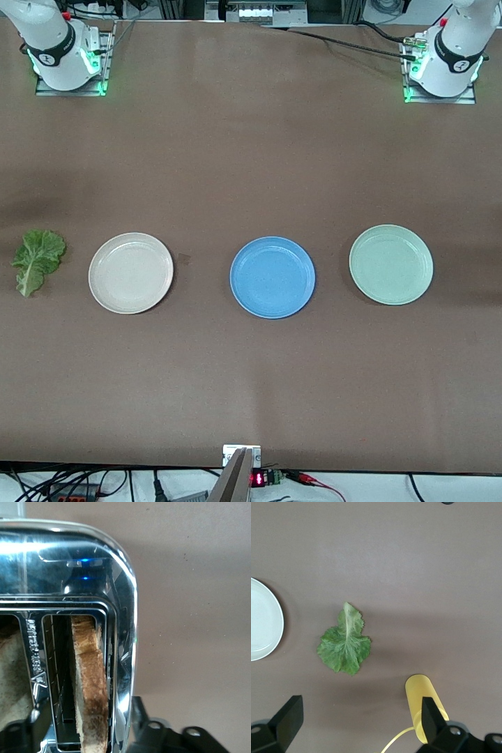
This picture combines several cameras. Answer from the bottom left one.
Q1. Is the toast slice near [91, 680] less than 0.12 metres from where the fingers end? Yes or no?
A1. Yes

